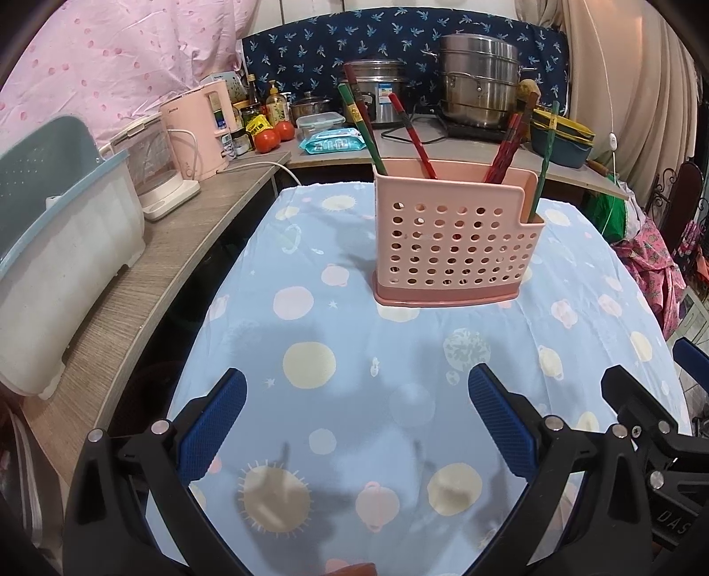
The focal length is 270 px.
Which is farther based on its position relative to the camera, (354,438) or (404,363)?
(404,363)

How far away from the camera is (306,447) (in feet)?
0.665

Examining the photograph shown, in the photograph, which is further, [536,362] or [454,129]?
[454,129]

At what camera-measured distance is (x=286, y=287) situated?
33.6cm

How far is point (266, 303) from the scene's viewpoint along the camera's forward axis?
32.0 cm

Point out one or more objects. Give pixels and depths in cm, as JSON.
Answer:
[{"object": "big steel pot", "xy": [481, 84], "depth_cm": 58.5}, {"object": "table", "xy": [355, 355], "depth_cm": 26.6}, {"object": "pink kettle", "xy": [200, 133], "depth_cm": 51.1}]

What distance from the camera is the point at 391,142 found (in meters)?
0.706

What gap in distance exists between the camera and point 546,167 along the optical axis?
8.98 inches

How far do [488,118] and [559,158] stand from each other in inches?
10.26

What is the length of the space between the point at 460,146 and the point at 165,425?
2.752ft

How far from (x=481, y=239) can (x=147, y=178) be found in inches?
29.81

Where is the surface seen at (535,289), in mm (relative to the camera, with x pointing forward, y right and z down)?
(304, 238, 3)

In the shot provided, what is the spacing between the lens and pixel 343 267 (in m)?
0.354

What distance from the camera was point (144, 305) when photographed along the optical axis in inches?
10.83

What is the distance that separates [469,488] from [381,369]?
142mm

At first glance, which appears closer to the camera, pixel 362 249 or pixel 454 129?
pixel 362 249

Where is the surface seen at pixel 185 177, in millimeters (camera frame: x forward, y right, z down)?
(555, -430, -279)

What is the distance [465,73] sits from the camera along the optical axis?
1.909 ft
